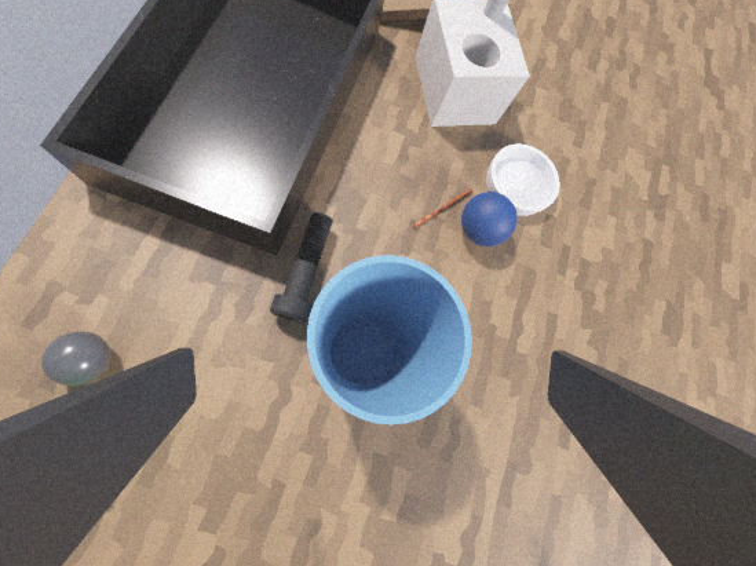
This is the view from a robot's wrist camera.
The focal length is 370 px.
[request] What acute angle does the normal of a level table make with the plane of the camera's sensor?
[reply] Approximately 73°.
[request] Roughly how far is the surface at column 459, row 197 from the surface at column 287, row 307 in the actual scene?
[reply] Approximately 15.7 centimeters.
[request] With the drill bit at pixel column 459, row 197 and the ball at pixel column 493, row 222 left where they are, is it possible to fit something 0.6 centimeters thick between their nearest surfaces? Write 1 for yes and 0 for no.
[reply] 1
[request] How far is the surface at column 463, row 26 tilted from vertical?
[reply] Approximately 90°.
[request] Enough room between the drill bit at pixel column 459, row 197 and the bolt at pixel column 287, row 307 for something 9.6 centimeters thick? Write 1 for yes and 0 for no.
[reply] 0
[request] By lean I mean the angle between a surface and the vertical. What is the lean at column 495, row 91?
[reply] Approximately 0°.
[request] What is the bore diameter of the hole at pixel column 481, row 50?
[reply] Approximately 3.0 centimeters.
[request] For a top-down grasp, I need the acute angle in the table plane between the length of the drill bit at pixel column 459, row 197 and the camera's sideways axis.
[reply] Approximately 36°.
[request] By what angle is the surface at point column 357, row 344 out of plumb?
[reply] Approximately 90°.
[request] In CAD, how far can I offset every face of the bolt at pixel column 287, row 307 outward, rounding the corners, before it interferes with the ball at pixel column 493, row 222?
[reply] Approximately 9.3 centimeters.
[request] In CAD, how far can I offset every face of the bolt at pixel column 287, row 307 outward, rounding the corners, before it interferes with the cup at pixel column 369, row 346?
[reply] Approximately 1.5 centimeters.
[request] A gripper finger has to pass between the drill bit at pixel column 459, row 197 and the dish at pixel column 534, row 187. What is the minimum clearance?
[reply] Approximately 1.4 centimeters.
